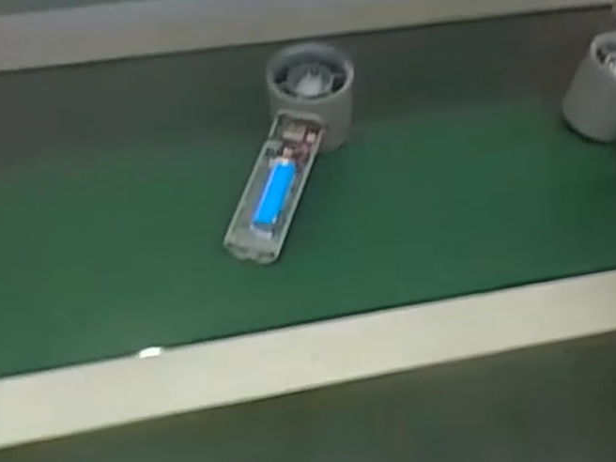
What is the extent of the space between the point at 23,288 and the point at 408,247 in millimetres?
316

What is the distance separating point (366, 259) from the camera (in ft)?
2.139

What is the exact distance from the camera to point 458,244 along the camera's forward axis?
0.639 metres

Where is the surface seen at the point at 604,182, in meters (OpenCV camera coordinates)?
(0.230, -0.038, 0.584)

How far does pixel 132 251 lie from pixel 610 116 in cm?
37.4

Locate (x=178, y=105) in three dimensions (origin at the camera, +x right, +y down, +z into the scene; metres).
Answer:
(-0.108, -0.105, 0.621)

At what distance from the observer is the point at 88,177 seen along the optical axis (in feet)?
1.915

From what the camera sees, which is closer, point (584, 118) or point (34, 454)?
point (34, 454)

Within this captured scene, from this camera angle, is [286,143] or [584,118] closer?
[286,143]

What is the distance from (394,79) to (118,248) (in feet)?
0.884

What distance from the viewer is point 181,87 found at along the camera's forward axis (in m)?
0.620

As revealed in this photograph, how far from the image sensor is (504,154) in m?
0.622

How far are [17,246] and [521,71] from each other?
0.415 metres

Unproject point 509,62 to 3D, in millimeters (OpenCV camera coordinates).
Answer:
(163, -136, 607)

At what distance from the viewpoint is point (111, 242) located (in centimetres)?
59.6

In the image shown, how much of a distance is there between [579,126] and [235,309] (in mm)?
312

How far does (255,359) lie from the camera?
0.396 m

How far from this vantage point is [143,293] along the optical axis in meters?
0.611

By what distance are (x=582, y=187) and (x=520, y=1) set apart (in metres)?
0.447

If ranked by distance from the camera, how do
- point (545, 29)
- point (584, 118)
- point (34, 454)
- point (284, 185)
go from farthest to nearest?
point (545, 29), point (584, 118), point (284, 185), point (34, 454)

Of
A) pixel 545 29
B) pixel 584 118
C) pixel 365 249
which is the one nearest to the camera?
pixel 584 118

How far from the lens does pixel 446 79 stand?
24.65 inches

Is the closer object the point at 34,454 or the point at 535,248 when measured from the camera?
the point at 34,454
